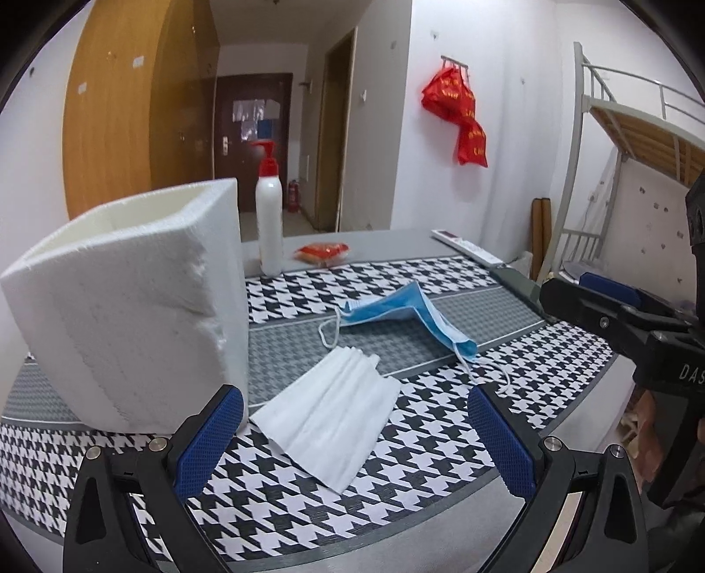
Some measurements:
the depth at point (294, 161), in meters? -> 3.370
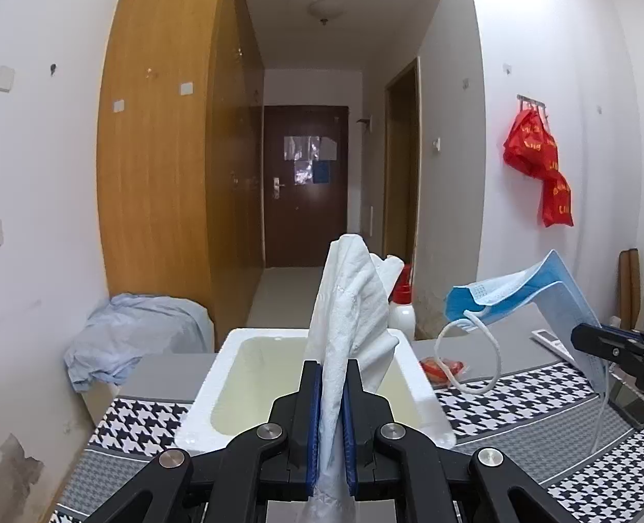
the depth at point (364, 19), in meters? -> 2.151
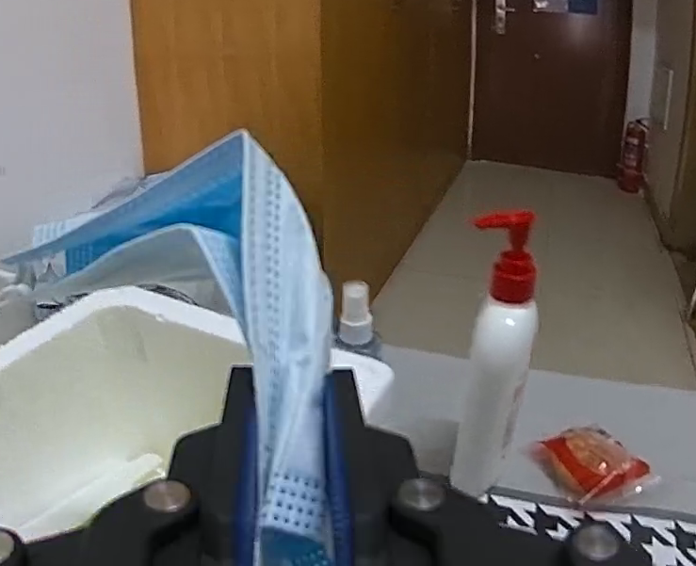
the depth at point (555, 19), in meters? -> 3.247
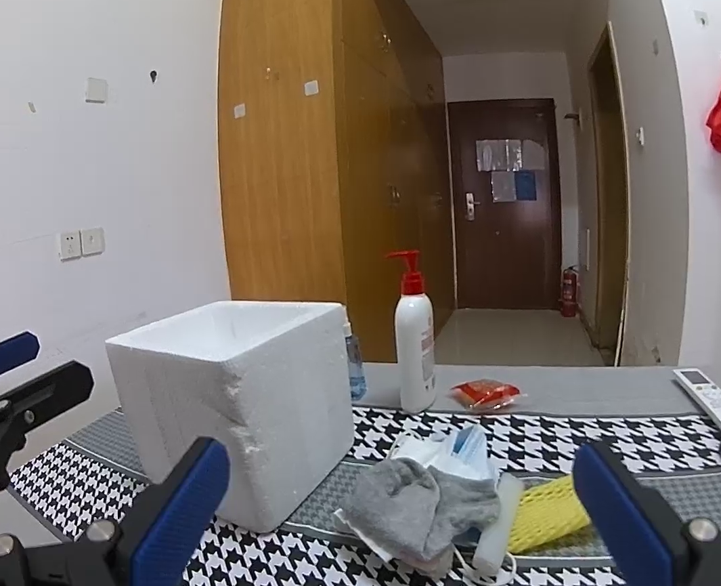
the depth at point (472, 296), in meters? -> 4.004
